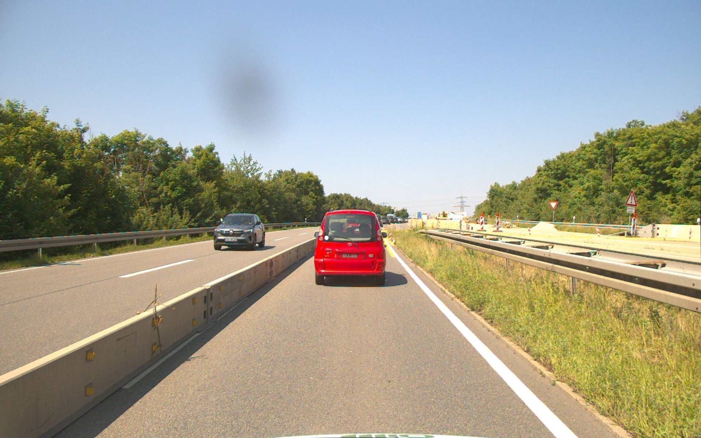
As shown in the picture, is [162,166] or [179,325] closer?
[179,325]

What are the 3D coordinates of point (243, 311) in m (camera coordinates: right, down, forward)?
(-1.78, 1.45, 9.30)

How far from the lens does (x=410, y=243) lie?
2653 centimetres

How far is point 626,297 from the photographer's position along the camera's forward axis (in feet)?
24.3

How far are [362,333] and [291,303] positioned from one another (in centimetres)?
298

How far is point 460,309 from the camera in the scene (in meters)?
9.93

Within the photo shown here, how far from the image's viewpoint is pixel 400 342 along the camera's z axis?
23.7 feet

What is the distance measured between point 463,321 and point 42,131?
25972 mm

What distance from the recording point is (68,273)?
15.6 m

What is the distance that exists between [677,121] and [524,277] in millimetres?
56634

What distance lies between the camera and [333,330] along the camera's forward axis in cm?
803

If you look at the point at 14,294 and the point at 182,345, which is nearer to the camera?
the point at 182,345

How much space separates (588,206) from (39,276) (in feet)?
192

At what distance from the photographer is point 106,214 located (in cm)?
3389

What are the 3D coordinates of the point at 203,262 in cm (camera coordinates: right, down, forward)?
(-509, 149, 1970)

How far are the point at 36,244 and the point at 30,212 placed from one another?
10.1 feet

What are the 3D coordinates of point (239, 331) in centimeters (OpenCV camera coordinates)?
(-157, 149, 796)

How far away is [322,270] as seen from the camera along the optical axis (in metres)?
12.9

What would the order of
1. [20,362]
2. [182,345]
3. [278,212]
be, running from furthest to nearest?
1. [278,212]
2. [182,345]
3. [20,362]

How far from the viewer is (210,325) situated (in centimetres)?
829

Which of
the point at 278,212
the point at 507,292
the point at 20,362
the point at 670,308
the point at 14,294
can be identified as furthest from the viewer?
the point at 278,212

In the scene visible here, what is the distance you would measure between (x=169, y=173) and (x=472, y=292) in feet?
125

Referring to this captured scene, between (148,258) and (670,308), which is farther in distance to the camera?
(148,258)
